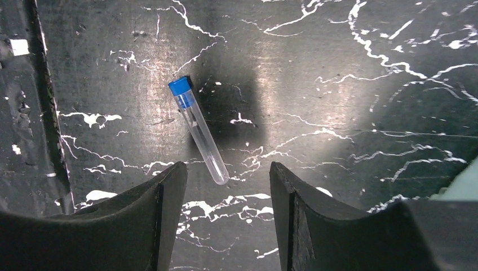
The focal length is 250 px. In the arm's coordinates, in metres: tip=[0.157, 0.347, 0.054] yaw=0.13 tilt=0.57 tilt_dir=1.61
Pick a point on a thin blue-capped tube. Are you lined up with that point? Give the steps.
Thin blue-capped tube: at (198, 137)
Spot straight below the gripper: (225, 145)
Offset right in the image: about -0.020 m
Offset up in the image: about 0.008 m
Image right, in the arm's axes = (cos(yaw), sin(yaw)) = (cos(0.13), sin(0.13)) = (0.992, 0.130)
Image up, in the arm's axes = (-sin(yaw), cos(yaw)) = (-0.130, 0.992)
Move = offset right * image right + offset up * image up = -0.020 * (0.992, 0.130) + 0.008 * (-0.130, 0.992) = (-0.021, 0.005) m
New position = tip + move = (0.157, 0.347) + (-0.021, 0.005) = (0.136, 0.352) m
Length of the move = sqrt((-0.021)^2 + 0.005^2) = 0.022 m
Lined up (within 0.02 m)? 0.022 >= 0.02, so no
